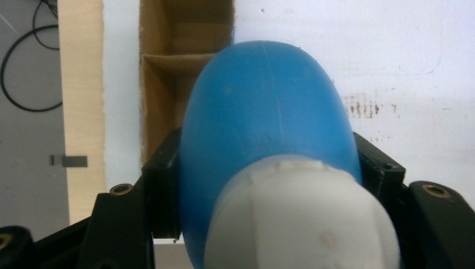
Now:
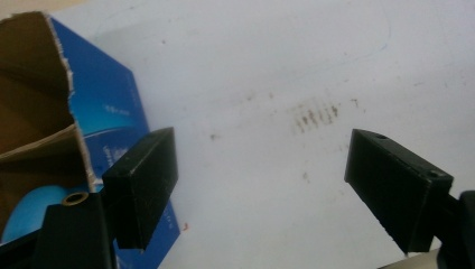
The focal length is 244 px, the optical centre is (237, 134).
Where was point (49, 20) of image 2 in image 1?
out of view
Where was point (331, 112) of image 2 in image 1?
[373, 109]
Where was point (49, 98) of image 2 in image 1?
[168, 26]
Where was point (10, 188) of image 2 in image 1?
[153, 83]
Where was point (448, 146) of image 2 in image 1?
[451, 163]
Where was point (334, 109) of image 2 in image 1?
[377, 107]
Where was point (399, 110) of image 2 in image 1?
[424, 124]
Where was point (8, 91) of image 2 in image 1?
[158, 11]
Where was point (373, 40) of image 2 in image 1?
[424, 64]
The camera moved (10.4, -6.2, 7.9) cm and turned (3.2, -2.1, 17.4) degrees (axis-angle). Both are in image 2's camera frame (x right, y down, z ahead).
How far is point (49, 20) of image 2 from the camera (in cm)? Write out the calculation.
Same point in image 1: out of view, so can't triangulate
Depth by eye: about 19.1 cm
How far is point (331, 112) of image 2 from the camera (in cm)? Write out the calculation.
Same point in image 1: (373, 109)
Lens distortion: small
With the camera's turn undone = (373, 109) rotated by (-3.2, 2.1, -17.4) degrees = (372, 81)
Shift in x = 372 - 331 = 41 px
Pixels from centre = 372 - 237 = 135 px
Depth = (focal length * move right - pixels from centre * move ahead) / shift = (244 * 10.4 - 135 * 7.9) / 41 = (2537.6 - 1066.5) / 41 = 1471.1 / 41 = 35.9 cm
